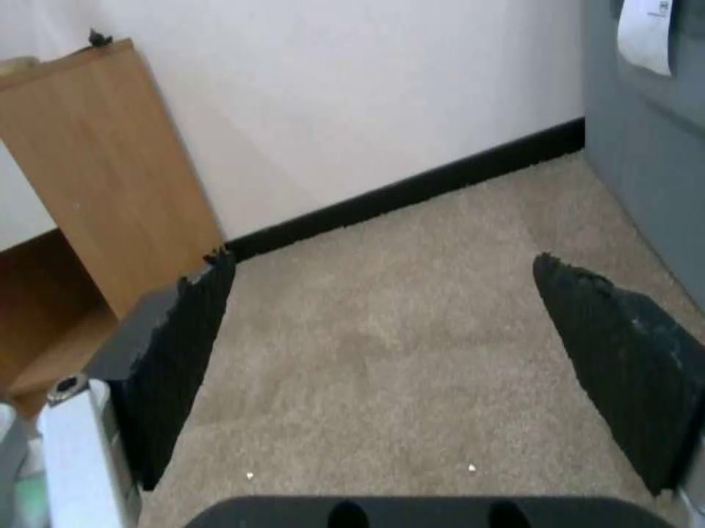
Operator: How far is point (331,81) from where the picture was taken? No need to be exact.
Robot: 29 inches.
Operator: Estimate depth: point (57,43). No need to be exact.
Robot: Roughly 30 inches from the viewpoint.
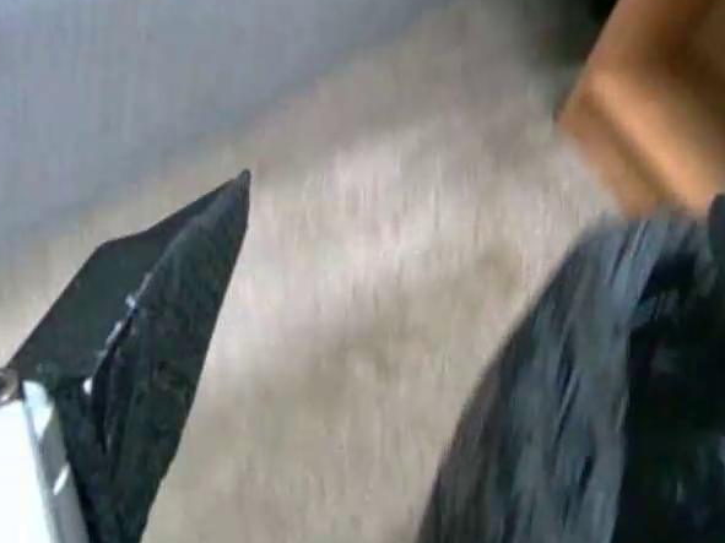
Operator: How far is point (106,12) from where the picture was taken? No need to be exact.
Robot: 14 inches.
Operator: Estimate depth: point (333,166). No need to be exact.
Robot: Roughly 23 inches from the viewpoint.
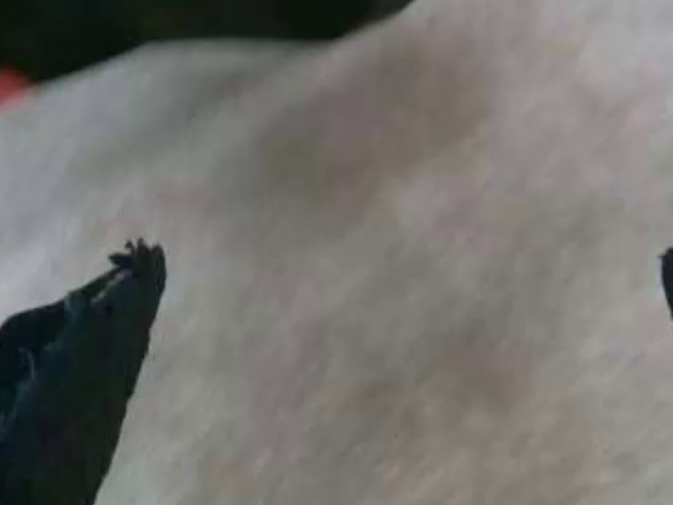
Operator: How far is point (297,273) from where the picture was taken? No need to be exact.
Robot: 15 inches.
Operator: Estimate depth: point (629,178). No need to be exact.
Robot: Roughly 15 inches from the viewpoint.
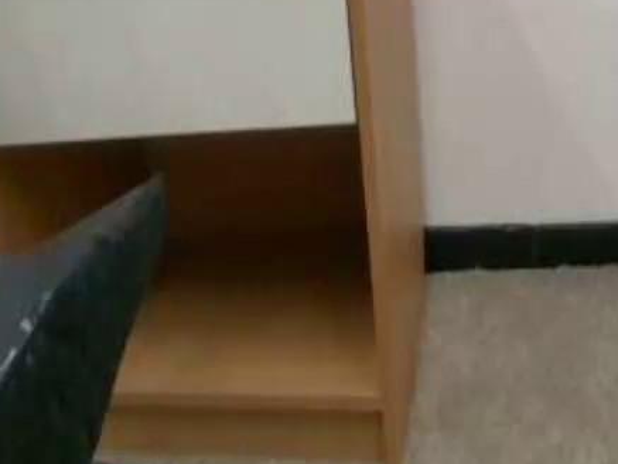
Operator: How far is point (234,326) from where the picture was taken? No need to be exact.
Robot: 32 inches.
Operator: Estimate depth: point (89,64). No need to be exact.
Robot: Roughly 25 inches from the viewpoint.
